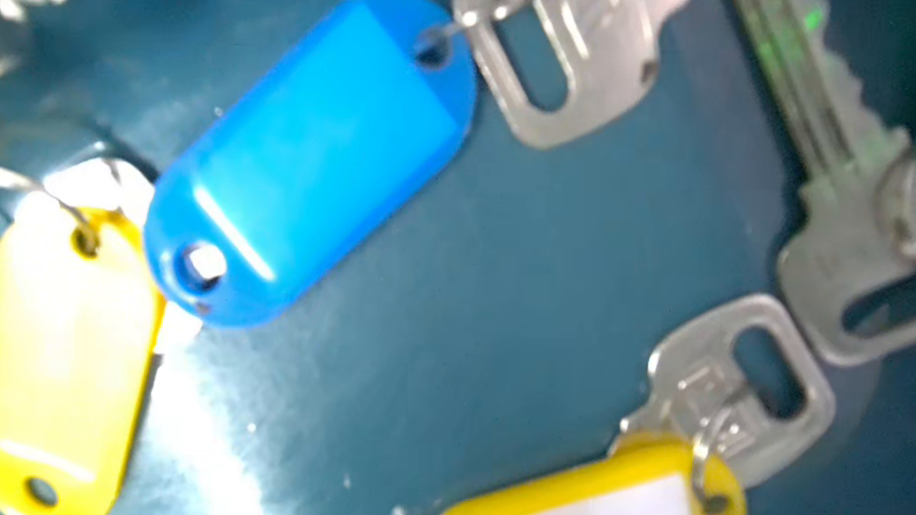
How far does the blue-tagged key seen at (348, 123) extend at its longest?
about 42 millimetres

